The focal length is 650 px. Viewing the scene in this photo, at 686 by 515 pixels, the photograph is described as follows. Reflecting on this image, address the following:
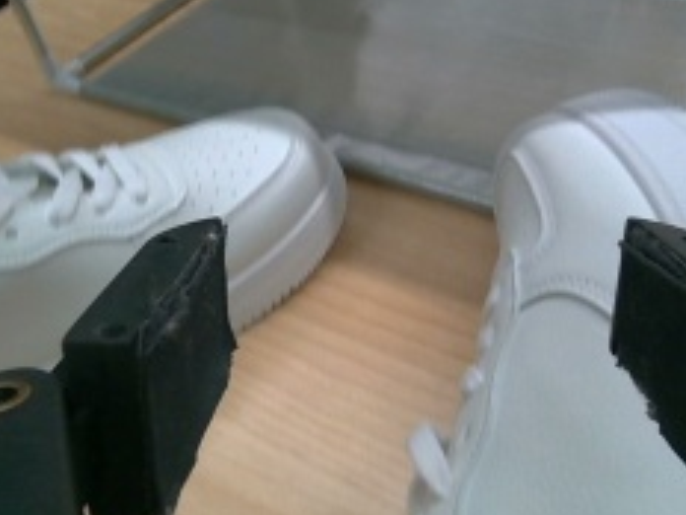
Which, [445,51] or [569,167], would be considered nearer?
[569,167]

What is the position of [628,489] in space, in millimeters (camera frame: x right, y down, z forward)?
(60, 48, 135)

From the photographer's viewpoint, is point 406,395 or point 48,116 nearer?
point 406,395

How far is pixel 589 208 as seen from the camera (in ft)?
0.605

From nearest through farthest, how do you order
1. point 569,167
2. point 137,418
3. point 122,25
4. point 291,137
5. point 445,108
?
point 137,418
point 569,167
point 291,137
point 445,108
point 122,25

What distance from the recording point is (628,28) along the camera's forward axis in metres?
0.402

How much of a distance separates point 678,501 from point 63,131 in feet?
1.323

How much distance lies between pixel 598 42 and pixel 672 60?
4.6cm

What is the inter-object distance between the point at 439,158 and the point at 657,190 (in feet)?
0.584

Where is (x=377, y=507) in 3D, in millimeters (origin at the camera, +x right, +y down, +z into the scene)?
(12, 88, 231)

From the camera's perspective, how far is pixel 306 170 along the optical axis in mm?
284

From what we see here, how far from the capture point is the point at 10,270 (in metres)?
0.223

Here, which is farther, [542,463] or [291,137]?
[291,137]

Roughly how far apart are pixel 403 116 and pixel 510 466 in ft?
0.848

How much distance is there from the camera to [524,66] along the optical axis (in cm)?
39.1

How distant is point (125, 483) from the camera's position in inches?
2.75

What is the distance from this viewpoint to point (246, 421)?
261mm

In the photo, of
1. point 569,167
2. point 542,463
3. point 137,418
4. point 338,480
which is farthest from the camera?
point 338,480

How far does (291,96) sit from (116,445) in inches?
14.05

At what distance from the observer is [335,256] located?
312 millimetres

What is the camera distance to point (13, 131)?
0.427 m

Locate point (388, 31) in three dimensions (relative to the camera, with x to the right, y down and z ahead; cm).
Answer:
(3.2, -15.8, 44.0)

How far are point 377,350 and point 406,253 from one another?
0.182 ft
